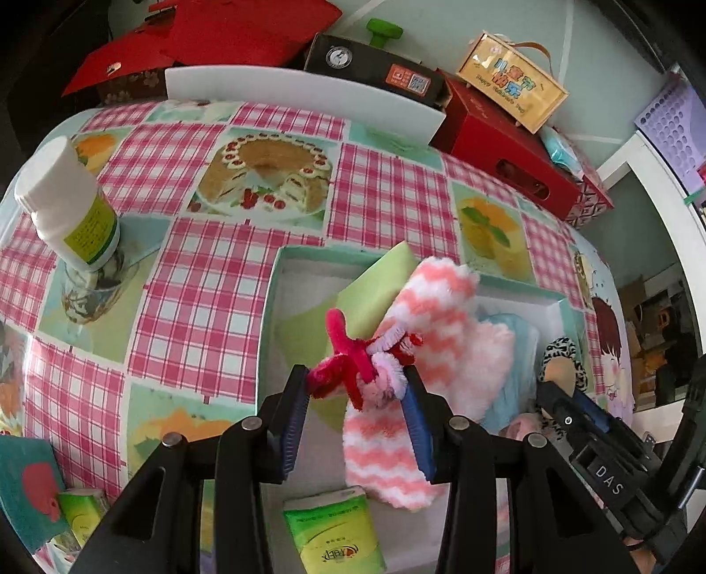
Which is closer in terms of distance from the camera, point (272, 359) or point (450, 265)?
point (450, 265)

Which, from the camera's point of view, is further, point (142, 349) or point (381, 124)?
point (381, 124)

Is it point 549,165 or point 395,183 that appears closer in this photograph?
point 395,183

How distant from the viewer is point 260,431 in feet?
0.227

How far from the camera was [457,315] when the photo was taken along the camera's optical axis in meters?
0.144

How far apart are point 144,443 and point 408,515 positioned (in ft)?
0.584

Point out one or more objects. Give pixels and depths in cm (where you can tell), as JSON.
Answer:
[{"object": "pink-and-white fuzzy sock", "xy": [441, 309], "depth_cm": 14.0}, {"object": "dark box", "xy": [375, 71], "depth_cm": 24.4}, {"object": "white pill bottle", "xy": [66, 207]}, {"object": "green tissue pack", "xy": [335, 538]}, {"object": "shallow teal-rimmed white tray", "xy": [282, 282], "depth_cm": 17.3}, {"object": "green sponge", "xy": [375, 291], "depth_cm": 15.6}]

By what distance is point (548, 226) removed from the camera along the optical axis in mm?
317

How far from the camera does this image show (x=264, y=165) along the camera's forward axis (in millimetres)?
210

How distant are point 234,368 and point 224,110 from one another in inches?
10.71

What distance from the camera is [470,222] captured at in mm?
257

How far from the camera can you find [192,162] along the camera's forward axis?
0.191 m

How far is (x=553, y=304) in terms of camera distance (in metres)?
0.236

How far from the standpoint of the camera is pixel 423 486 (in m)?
0.115

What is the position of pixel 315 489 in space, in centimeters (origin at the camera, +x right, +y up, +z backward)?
(-2.2, -11.1, -13.4)

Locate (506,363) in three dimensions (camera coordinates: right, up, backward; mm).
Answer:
(95, -37, -145)

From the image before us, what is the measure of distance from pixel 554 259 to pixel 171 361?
43.1cm

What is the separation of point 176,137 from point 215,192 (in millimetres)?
102
